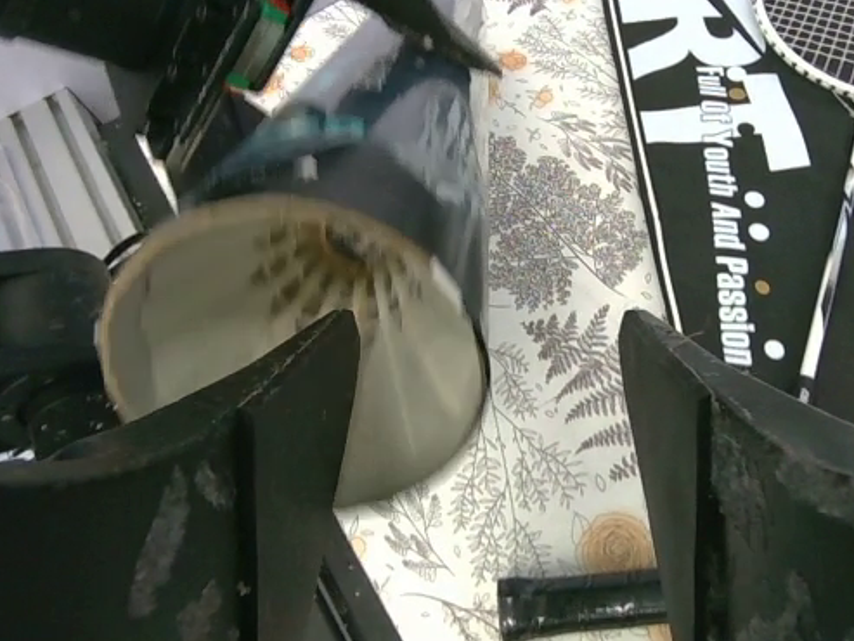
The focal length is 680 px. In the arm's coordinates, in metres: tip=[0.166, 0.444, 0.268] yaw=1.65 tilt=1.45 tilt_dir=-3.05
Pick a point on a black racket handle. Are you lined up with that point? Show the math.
Black racket handle: at (581, 603)
Spot straight below the gripper: (483, 331)
Gap right in the picture ≈ 0.017 m
Gap up in the picture ≈ -0.034 m
Picture right, in the arm's axes = (cos(yaw), sin(yaw)) = (cos(1.65), sin(1.65)) = (-0.079, 0.997)
Picture up, in the arm's axes = (-sin(yaw), cos(yaw)) = (-0.997, -0.079)
Move = gap right × picture right + gap up × picture up = 0.017 × (-0.079, 0.997) + (-0.034) × (-0.997, -0.079) = (0.033, 0.020) m
New position = tip + move = (0.166, 0.444) + (0.033, 0.020) = (0.199, 0.464) m
Distance to move = √(0.033² + 0.020²) = 0.039 m
Lined up (within 0.02 m)? 0.039 ≥ 0.02, so no
